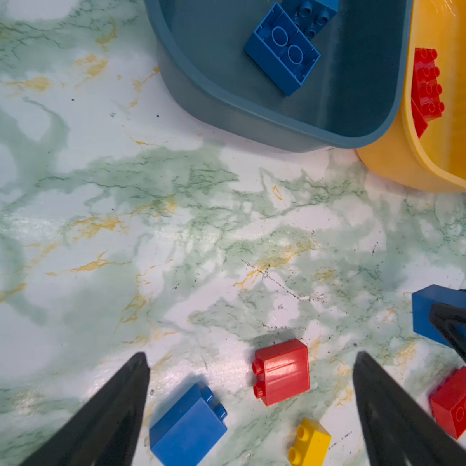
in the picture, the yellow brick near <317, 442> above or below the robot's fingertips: below
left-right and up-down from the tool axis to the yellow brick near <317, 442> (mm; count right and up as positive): [55, -152]
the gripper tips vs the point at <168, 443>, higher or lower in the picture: higher
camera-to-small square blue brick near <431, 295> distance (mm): 214
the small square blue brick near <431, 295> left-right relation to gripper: right
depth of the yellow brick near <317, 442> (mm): 204
